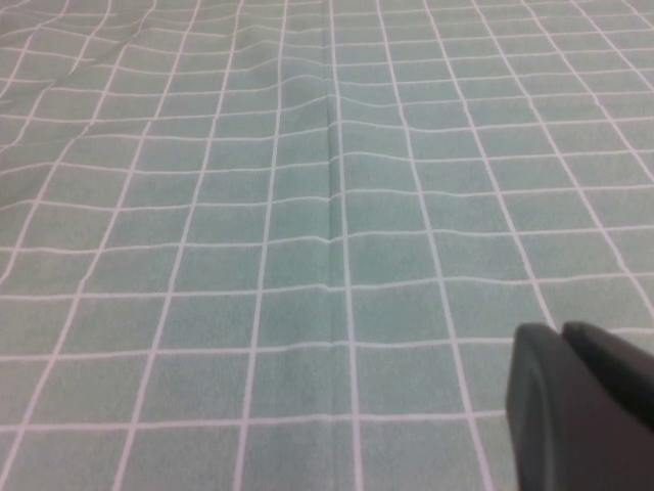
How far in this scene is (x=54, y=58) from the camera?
0.551 metres

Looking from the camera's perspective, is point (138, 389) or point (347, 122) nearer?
point (138, 389)

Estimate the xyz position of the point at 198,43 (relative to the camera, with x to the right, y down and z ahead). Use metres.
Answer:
(-0.108, -0.188, 0.559)

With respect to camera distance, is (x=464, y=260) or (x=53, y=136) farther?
(x=53, y=136)

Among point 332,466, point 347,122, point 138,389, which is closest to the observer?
point 332,466

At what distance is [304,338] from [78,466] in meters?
0.108

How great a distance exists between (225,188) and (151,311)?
0.352 ft

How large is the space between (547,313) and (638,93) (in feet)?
0.800

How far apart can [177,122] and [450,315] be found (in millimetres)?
266

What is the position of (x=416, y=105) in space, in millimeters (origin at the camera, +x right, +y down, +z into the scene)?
(71, -107, 451)

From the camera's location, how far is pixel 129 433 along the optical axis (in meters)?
0.258

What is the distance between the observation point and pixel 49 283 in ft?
1.095

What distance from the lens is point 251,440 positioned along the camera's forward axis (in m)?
0.250

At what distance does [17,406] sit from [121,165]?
0.627ft

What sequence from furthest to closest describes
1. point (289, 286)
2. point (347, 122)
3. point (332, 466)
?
point (347, 122)
point (289, 286)
point (332, 466)

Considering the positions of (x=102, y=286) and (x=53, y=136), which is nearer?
(x=102, y=286)

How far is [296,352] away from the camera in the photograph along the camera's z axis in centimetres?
28.5

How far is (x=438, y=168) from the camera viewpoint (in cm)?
38.8

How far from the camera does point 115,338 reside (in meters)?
0.301

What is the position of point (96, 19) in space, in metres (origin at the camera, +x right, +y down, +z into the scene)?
(-0.219, -0.229, 0.614)

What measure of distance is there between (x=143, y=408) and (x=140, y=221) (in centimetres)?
13.9

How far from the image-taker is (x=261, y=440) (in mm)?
249

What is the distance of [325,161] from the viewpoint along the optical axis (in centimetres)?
40.3
